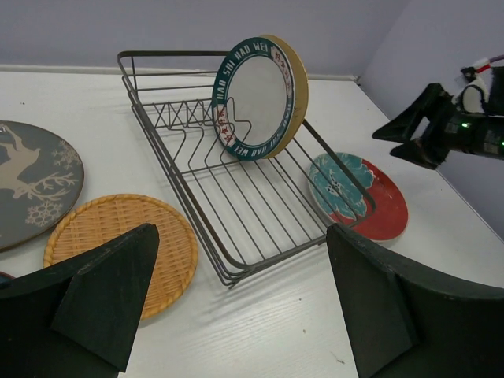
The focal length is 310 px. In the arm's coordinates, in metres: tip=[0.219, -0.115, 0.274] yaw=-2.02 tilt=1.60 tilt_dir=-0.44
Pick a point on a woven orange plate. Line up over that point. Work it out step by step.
Woven orange plate: pixel (104, 218)
Spot straight below the gripper: (178, 356)
Error right in the picture ≈ -0.123 m
Error up in the picture ≈ 0.154 m
Picture right, in the arm's axes = (cos(yaw), sin(yaw)) = (cos(-2.02), sin(-2.02)) = (-0.434, -0.901)
Picture up, in the arm's axes = (-sin(yaw), cos(yaw)) = (0.901, -0.434)
Move = error right × picture right + error up × picture up = -0.123 × (-0.434, -0.901) + 0.154 × (0.901, -0.434) = (0.192, 0.044) m
Goal = tip + move = (0.219, -0.115) + (0.192, 0.044) = (0.411, -0.071) m
Length of the move = √(0.192² + 0.044²) = 0.197 m
Lined up before moving (within 0.02 m)? 0.197 ≥ 0.02, so no
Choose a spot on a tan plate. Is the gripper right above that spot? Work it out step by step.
Tan plate: pixel (298, 68)
Spot straight below the gripper: (178, 356)
Error right in the picture ≈ 0.095 m
Error up in the picture ≈ 0.341 m
Picture right, in the arm's axes = (cos(yaw), sin(yaw)) = (cos(-2.02), sin(-2.02)) = (-0.434, -0.901)
Picture up, in the arm's axes = (-sin(yaw), cos(yaw)) = (0.901, -0.434)
Move = error right × picture right + error up × picture up = 0.095 × (-0.434, -0.901) + 0.341 × (0.901, -0.434) = (0.266, -0.234) m
Goal = tip + move = (0.219, -0.115) + (0.266, -0.234) = (0.485, -0.349) m
Length of the move = √(0.266² + (-0.234)²) = 0.354 m
Lined up (within 0.02 m)? 0.354 ≥ 0.02, so no
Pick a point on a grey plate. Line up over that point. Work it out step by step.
Grey plate: pixel (41, 167)
Spot straight below the gripper: (178, 356)
Error right in the picture ≈ -0.226 m
Error up in the picture ≈ 0.220 m
Picture right, in the arm's axes = (cos(yaw), sin(yaw)) = (cos(-2.02), sin(-2.02)) = (-0.434, -0.901)
Picture up, in the arm's axes = (-sin(yaw), cos(yaw)) = (0.901, -0.434)
Move = error right × picture right + error up × picture up = -0.226 × (-0.434, -0.901) + 0.220 × (0.901, -0.434) = (0.296, 0.108) m
Goal = tip + move = (0.219, -0.115) + (0.296, 0.108) = (0.515, -0.007) m
Length of the move = √(0.296² + 0.108²) = 0.315 m
Lined up before moving (within 0.02 m)? 0.315 ≥ 0.02, so no
